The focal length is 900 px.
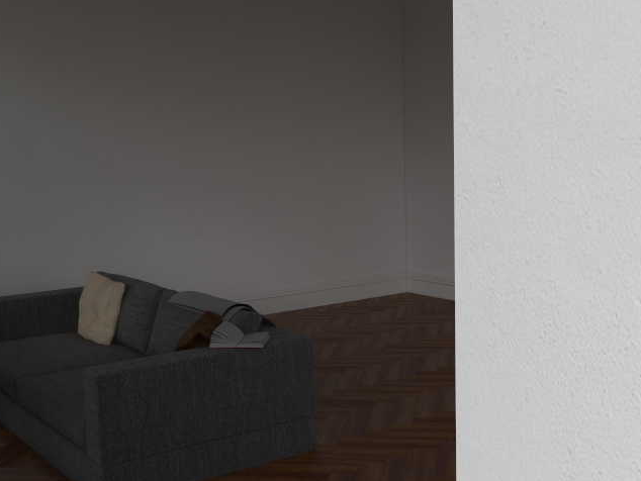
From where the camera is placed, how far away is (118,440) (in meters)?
4.25

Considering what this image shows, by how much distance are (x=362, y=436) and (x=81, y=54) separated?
14.1 ft

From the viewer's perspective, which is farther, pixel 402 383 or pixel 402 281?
pixel 402 281

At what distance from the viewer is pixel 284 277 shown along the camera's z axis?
8.98m

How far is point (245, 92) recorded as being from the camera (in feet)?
28.1

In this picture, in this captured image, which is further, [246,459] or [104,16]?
[104,16]

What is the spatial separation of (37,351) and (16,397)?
57 centimetres

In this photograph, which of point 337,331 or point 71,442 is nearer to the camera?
point 71,442

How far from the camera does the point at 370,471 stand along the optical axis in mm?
4583

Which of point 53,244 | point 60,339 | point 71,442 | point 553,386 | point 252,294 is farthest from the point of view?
point 252,294

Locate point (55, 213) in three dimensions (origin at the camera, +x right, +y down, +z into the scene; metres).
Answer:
(-2.24, -0.22, 7.58)

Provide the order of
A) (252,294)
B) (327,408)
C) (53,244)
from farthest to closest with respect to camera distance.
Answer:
(252,294)
(53,244)
(327,408)

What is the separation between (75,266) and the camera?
7714mm

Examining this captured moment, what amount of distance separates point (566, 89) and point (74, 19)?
7434 millimetres

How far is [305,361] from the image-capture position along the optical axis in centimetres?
485

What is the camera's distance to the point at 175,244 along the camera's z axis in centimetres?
825

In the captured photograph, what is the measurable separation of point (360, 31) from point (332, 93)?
0.73 metres

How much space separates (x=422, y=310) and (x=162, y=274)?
2.55 meters

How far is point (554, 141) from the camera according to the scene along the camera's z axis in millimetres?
708

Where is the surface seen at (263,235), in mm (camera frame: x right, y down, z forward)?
(-560, -43, 8802)

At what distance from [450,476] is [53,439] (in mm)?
2105

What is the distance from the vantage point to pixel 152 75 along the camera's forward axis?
800 cm

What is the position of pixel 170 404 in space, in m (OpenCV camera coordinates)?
(-0.74, 0.81, 4.39)
